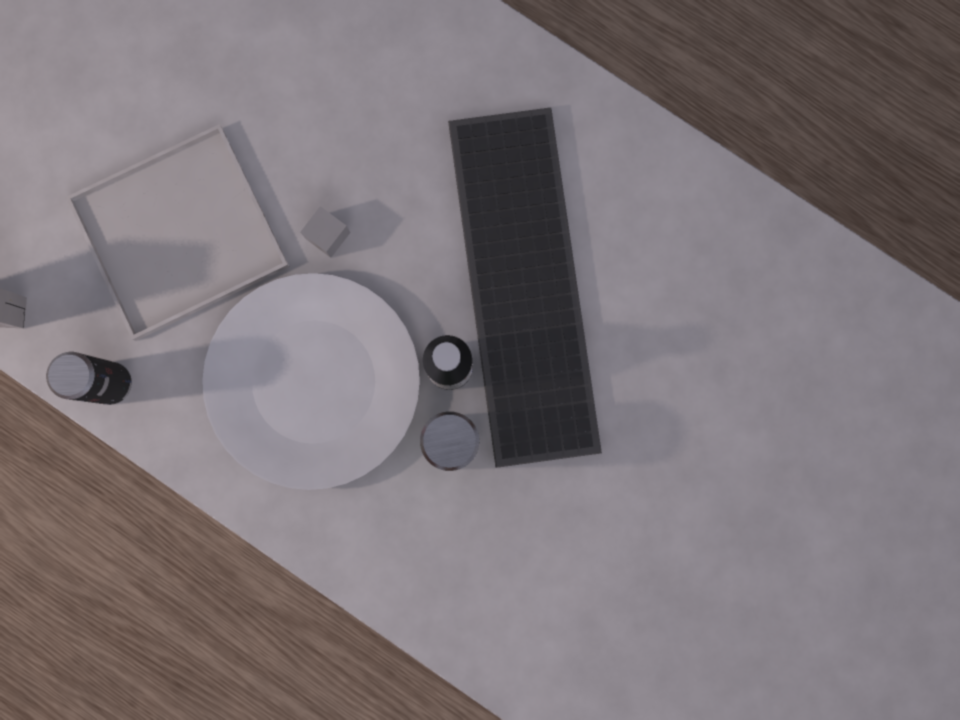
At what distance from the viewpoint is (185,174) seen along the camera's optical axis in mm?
1296

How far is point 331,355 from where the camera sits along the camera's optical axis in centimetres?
127.5

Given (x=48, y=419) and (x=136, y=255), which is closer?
(x=136, y=255)

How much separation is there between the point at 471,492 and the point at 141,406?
0.418 meters

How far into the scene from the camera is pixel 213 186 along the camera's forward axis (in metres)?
1.295

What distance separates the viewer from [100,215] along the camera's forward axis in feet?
4.235

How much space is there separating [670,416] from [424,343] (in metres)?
0.315

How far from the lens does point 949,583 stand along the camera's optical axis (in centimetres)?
125.6

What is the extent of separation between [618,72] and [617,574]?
1.145 metres

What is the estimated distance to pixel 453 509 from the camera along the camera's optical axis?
1263 mm

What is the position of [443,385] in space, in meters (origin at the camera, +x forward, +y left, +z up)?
(1.196, 0.042, -0.029)

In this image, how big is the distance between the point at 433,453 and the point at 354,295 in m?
0.240

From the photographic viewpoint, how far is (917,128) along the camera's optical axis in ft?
6.676

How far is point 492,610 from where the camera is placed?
1.252 m

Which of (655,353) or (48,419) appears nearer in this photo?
(655,353)

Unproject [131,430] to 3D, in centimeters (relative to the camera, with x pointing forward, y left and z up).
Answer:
(127.0, 42.6, -8.6)
